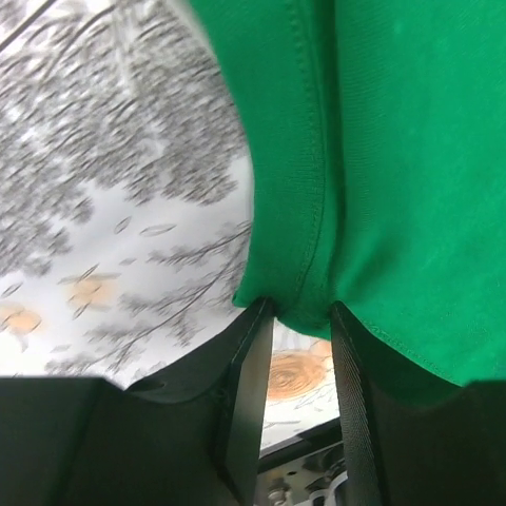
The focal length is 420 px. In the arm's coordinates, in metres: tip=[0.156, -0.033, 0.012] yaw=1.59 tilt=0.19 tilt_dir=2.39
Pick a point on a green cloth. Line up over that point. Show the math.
Green cloth: at (449, 148)
Where the gripper would land: (297, 306)
Gap right in the image ≈ 0.044 m
Gap up in the image ≈ 0.058 m
Image right, in the arm's axes = (cos(yaw), sin(yaw)) = (cos(1.59), sin(1.59)) = (-0.019, 1.000)
Image up, in the arm's axes = (-sin(yaw), cos(yaw)) = (-1.000, -0.019)
Move = gap right × image right + gap up × image up = 0.044 × (-0.019, 1.000) + 0.058 × (-1.000, -0.019) = (-0.059, 0.043) m
New position = tip + move = (0.156, -0.033) + (-0.059, 0.043) = (0.097, 0.010) m
Distance to move = √((-0.059)² + 0.043²) = 0.073 m
Lined up before the move (within 0.02 m)? 0.073 ≥ 0.02, so no
